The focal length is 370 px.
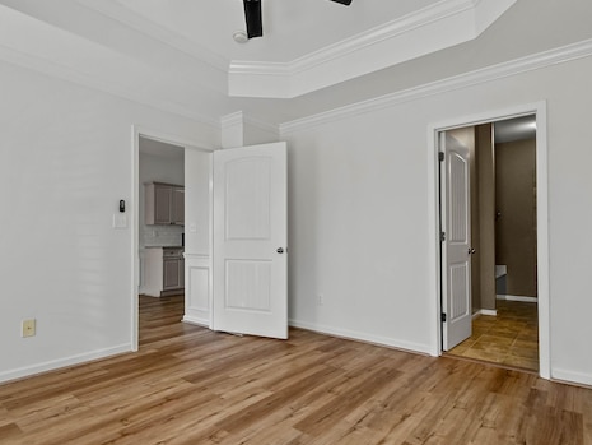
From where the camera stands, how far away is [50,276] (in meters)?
2.98

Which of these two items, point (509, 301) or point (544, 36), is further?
point (509, 301)

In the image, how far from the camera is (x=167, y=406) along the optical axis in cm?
236

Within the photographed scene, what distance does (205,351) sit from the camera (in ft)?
11.5

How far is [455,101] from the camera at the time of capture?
335cm

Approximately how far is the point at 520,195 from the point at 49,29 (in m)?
6.76

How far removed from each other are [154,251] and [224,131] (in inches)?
127

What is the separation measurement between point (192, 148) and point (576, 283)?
12.3 ft

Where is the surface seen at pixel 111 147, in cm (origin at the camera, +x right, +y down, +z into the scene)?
(-170, -69, 341)

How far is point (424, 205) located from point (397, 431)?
203 cm

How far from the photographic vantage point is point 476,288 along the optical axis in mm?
5147

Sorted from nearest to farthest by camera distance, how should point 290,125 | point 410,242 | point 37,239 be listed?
1. point 37,239
2. point 410,242
3. point 290,125

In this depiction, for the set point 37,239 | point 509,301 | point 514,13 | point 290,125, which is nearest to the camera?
point 514,13

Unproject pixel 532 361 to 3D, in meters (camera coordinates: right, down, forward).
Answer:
(2.02, 1.19, 3.15)

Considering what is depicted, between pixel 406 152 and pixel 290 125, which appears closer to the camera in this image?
pixel 406 152

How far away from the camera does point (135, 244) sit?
358 cm

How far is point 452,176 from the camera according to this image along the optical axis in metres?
3.62

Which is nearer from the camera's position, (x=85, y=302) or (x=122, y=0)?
(x=122, y=0)

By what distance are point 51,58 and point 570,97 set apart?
3.99 metres

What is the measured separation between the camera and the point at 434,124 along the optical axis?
3.43 metres

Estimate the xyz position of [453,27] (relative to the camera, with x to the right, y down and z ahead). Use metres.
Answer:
(1.13, -1.39, 2.70)

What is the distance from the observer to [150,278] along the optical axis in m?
6.74

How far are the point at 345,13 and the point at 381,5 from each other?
26 centimetres
